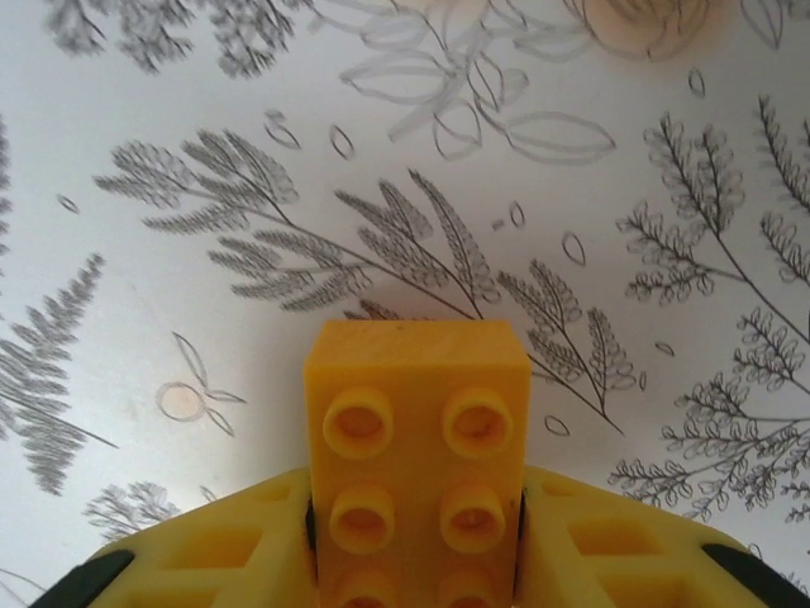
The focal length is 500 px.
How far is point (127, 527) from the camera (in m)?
0.101
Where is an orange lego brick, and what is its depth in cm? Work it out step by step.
Location: (418, 404)
Edge pixels: (310, 464), (522, 464)
Size in the image = 522 - 310 = 212 px
True size ~ 3.2 cm
Depth = focal length * true size / size in the image = 500 * 3.2 / 212 = 7.5 cm
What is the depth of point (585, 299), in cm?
9.7
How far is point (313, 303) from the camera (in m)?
0.093
